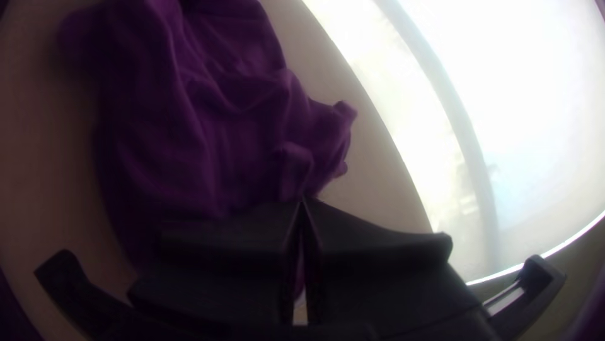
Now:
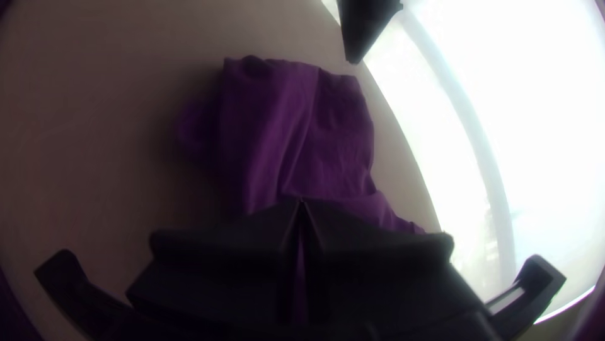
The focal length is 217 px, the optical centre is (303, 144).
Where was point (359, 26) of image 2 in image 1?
out of view
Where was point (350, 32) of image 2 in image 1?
out of view
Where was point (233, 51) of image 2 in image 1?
out of view
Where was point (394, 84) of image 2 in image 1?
[331, 12]
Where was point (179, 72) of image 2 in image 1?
out of view
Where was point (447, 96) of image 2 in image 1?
[388, 17]
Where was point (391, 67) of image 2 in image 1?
out of view
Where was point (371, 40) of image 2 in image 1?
out of view
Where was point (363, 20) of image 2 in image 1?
out of view
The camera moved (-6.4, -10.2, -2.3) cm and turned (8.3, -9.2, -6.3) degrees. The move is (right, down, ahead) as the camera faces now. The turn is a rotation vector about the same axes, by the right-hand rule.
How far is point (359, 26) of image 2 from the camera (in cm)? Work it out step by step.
In image 1: out of view, so can't triangulate
Depth by eye ≈ 17.7 cm
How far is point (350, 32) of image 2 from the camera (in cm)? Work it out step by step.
In image 1: out of view, so can't triangulate
Depth by eye ≈ 18.5 cm
